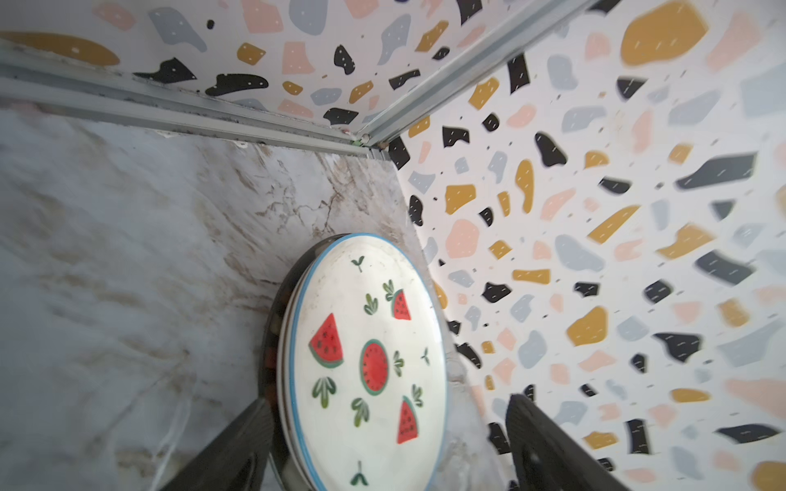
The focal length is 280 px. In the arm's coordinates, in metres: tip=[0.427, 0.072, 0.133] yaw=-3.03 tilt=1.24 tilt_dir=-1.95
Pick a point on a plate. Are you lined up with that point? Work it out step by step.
Plate: pixel (364, 370)
Going straight down, the gripper lands at: (210, 424)
Gap right in the image ≈ 0.094 m
Gap up in the image ≈ 0.036 m
Image right, in the arm's axes = (cos(yaw), sin(yaw)) = (cos(-3.03), sin(-3.03)) = (-0.994, -0.111)
Image up, in the arm's axes = (-sin(yaw), cos(yaw)) = (0.111, -0.994)
Move = gap right × image right + gap up × image up = 0.094 × (-0.994, -0.111) + 0.036 × (0.111, -0.994) = (-0.089, -0.046) m
Goal = tip + move = (0.427, 0.072) + (-0.089, -0.046) = (0.338, 0.026) m
Length of the move = √((-0.089)² + (-0.046)²) = 0.100 m
Lined up (within 0.02 m)? 0.100 ≥ 0.02, so no
